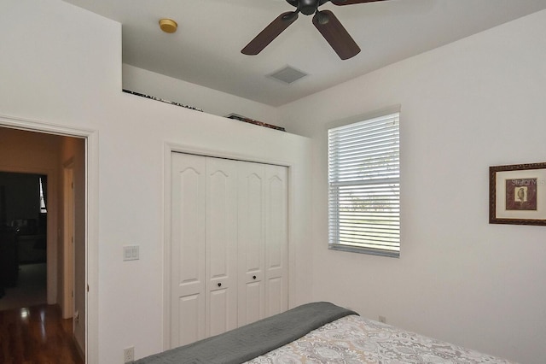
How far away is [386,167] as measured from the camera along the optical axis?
9.45 ft

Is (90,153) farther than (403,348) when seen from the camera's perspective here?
Yes

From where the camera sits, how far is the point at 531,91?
2.10 m

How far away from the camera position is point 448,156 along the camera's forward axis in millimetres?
2480

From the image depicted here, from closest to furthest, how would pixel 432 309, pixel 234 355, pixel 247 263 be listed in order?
1. pixel 234 355
2. pixel 432 309
3. pixel 247 263

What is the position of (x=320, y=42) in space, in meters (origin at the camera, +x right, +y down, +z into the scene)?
(0.39, -1.14, 2.43)

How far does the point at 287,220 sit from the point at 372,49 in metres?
1.94

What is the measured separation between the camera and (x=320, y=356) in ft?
4.80

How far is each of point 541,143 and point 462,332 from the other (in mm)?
1516

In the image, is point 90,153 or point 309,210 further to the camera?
point 309,210

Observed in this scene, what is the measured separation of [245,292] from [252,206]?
879mm

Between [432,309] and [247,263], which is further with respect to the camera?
[247,263]

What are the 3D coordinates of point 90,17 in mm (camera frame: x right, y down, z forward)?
(-1269, -1139, 2068)

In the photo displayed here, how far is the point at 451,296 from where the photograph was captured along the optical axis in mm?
2412

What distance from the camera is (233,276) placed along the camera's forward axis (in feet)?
9.62

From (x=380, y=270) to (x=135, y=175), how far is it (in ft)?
7.72

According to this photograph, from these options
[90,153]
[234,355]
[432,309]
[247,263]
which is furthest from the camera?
[247,263]

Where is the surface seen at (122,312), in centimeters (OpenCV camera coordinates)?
(-108, 93, 214)

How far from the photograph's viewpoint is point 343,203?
3.24 meters

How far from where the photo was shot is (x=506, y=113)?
2.20 metres

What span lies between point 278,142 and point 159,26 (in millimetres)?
1584

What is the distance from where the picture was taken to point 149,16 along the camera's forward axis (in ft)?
7.00

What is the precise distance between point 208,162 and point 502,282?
8.28 ft
